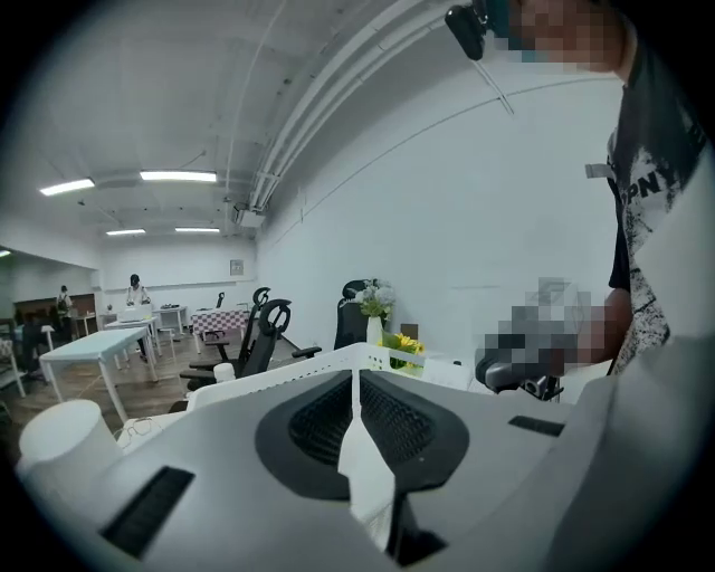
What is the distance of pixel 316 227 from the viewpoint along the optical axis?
6.637 ft

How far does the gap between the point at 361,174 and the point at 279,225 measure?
244.9cm

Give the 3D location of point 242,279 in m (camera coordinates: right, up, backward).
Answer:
(-3.824, 0.263, -5.060)

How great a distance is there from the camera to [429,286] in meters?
1.00

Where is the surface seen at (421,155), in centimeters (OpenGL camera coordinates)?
(44.2, 89.6, -93.0)

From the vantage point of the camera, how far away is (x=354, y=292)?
1.35 meters

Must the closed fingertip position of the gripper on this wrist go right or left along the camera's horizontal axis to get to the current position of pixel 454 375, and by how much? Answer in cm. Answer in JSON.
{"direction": "right", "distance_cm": 14.9}

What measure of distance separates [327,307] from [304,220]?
132.6 cm

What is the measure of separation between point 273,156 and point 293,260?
1556mm

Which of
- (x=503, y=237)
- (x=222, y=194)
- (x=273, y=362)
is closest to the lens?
(x=503, y=237)

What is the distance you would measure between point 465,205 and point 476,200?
0.217ft

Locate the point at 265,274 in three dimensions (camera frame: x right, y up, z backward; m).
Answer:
(-2.554, 0.375, -4.384)

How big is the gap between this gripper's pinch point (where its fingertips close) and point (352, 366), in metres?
0.29

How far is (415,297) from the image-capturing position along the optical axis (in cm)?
107.9

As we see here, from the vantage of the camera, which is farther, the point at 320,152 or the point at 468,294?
the point at 320,152

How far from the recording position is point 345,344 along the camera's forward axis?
1.29 metres

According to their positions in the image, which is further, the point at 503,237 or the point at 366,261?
the point at 366,261

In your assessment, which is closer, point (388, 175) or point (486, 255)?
point (486, 255)

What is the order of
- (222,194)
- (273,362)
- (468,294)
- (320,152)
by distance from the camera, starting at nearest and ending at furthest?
(468,294), (320,152), (273,362), (222,194)

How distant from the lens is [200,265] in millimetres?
4166

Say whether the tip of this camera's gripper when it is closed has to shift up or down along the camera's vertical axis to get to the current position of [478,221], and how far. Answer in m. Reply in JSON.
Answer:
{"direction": "up", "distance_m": 0.402}

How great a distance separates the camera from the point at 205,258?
424.7 cm

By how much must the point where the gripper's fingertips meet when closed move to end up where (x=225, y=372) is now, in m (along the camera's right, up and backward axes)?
(-0.269, -0.116, -0.155)

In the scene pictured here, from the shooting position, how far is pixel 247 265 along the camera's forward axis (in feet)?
16.89

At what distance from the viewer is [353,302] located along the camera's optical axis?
136.3 centimetres

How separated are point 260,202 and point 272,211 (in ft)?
2.99

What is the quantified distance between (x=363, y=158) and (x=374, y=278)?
1131 millimetres
